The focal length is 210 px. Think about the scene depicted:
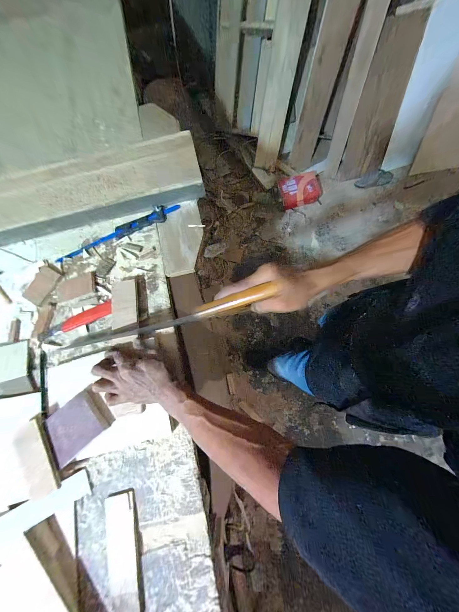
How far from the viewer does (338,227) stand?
141.3cm

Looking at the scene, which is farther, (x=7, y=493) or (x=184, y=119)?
(x=184, y=119)

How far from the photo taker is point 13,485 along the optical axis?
0.346m

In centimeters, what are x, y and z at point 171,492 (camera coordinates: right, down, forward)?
(-9.9, 32.0, 36.0)

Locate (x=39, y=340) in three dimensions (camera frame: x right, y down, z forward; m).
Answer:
(-0.384, 0.070, 0.425)

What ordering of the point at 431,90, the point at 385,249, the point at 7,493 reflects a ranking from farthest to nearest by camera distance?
the point at 431,90 > the point at 7,493 > the point at 385,249

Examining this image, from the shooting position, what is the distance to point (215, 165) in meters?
1.554

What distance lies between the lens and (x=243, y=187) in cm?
145.8

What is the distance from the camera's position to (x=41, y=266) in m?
0.479

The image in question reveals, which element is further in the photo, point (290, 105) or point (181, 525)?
point (290, 105)

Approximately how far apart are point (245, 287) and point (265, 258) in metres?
1.133

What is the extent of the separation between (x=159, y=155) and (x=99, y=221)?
214mm

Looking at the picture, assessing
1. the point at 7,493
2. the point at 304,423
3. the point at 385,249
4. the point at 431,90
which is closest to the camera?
the point at 385,249

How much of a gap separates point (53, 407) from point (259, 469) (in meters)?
0.384

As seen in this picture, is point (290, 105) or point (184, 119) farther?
point (290, 105)

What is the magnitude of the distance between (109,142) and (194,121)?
40.94 inches

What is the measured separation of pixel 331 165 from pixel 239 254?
2.964 ft

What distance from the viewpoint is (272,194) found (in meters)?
1.384

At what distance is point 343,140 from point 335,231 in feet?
1.969

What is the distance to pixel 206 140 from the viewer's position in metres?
1.447

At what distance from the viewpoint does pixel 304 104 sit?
4.483 feet

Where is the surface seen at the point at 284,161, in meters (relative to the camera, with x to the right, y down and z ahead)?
(0.411, -1.080, 1.574)

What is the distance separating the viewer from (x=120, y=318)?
411 millimetres
